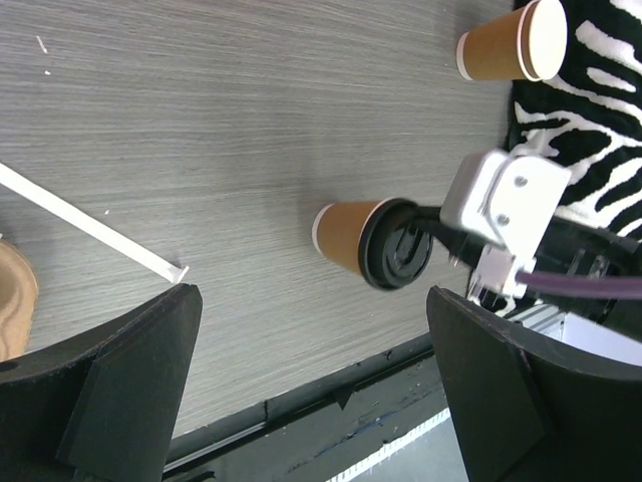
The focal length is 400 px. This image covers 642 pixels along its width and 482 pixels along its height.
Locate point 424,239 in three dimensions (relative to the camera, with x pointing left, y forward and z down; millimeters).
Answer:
(-93, 358, -3)

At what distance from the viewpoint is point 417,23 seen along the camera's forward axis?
1.535ft

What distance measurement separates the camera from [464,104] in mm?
546

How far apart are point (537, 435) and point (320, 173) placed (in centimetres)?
36.2

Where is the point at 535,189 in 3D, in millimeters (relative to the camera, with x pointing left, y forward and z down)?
(-101, 185, -25)

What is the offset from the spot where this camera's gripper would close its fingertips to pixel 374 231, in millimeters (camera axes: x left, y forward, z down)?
(-49, 191, -28)

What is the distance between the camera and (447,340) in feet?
0.41

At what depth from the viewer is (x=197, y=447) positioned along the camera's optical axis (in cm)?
39.2

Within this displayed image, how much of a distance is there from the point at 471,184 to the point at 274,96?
0.24 m

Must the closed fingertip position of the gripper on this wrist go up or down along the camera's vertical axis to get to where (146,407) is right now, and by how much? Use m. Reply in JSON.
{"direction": "down", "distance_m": 0.025}

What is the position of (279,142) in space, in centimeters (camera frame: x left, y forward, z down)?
(4.1, 38.2, -9.8)

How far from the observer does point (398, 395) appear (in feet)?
1.84

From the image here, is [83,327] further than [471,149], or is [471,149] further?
[471,149]

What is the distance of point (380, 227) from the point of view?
1.112ft

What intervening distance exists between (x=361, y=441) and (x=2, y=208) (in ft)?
1.55

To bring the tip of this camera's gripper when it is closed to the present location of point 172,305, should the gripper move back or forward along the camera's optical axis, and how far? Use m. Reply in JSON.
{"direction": "back", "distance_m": 0.030}

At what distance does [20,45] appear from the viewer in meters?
0.26

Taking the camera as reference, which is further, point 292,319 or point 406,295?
point 406,295

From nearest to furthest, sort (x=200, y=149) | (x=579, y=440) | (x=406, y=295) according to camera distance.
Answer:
1. (x=579, y=440)
2. (x=200, y=149)
3. (x=406, y=295)

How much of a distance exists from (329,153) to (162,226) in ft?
0.62

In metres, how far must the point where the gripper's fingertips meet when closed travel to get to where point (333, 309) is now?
0.32

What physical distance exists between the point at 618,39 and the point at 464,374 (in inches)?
24.34

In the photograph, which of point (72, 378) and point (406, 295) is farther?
point (406, 295)

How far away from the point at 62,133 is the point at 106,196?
52 millimetres

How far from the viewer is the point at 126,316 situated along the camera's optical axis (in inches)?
4.16

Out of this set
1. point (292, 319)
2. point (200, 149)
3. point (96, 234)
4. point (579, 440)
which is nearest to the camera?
point (579, 440)

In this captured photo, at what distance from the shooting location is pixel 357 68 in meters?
0.42
